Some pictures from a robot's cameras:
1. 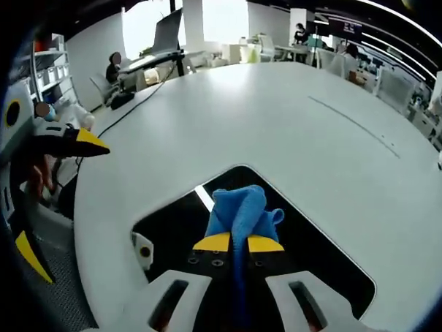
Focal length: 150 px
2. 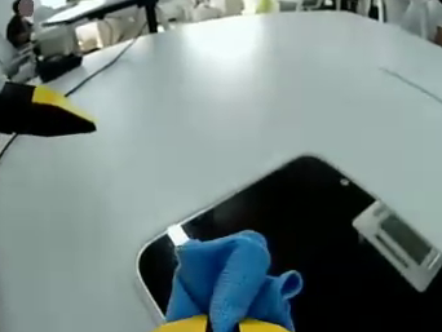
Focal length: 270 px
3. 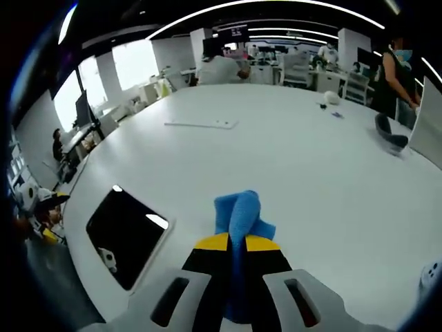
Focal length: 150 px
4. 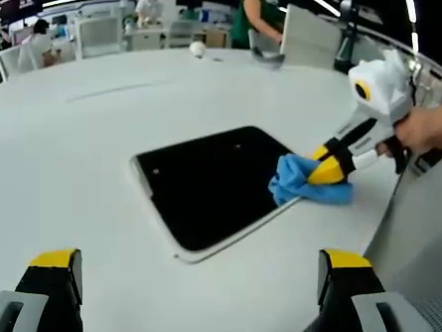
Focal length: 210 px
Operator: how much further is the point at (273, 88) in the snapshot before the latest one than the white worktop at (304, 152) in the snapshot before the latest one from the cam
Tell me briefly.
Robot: About 0.424 m.
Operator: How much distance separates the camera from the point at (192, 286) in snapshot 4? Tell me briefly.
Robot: 0.156 m or so.
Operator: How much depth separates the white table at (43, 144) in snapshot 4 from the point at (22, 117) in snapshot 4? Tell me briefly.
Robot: 0.057 m behind.
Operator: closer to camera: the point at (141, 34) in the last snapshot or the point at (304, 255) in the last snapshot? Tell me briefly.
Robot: It looks like the point at (304, 255) in the last snapshot is nearer.
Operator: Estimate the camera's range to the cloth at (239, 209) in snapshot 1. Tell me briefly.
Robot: It's 0.114 m away.
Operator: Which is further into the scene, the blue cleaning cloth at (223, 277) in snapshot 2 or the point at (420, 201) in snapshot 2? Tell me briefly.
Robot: That's the point at (420, 201) in snapshot 2.
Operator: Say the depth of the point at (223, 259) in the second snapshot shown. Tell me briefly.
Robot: It's about 0.117 m away.
